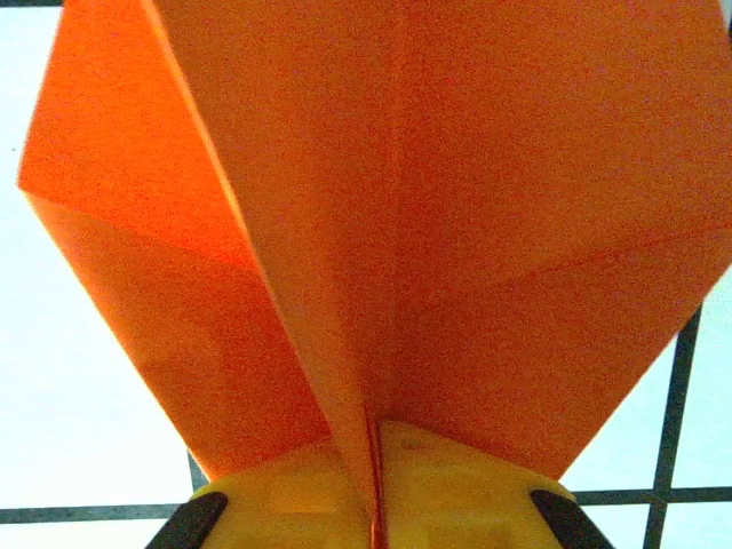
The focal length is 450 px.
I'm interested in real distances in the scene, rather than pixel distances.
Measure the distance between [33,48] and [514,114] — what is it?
0.079 meters

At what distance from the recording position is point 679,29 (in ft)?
0.225

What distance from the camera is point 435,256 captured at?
8.0 centimetres

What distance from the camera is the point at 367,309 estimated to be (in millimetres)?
77

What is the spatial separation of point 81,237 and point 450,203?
0.064 metres

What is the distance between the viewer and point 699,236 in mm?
80

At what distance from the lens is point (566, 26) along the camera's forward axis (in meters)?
0.068

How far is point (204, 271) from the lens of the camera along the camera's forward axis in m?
0.081

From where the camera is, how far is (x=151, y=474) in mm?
94

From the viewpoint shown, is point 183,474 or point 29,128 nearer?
point 29,128

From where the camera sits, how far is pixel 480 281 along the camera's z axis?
82mm

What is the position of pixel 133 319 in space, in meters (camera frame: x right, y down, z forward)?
(-0.041, 0.007, 0.080)

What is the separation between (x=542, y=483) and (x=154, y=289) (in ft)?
0.232

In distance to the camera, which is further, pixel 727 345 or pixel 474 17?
pixel 727 345

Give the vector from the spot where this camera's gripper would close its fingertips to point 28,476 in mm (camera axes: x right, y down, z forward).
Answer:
(-73, 7, 1)

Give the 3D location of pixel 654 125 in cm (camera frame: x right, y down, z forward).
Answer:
(4.8, -2.6, 7.4)

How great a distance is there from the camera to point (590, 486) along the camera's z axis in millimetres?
97

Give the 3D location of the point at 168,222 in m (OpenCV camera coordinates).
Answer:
(-0.035, -0.010, 0.079)

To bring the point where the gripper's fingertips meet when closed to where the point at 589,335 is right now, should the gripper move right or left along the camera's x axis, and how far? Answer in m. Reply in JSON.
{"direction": "right", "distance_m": 0.039}

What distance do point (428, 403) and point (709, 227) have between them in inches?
2.34

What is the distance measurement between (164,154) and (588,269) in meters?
0.077

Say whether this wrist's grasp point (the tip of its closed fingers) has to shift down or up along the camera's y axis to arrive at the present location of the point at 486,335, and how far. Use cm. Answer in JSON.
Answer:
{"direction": "up", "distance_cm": 2.4}

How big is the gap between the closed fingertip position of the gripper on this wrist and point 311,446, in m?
0.020

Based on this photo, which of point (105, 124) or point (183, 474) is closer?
point (105, 124)
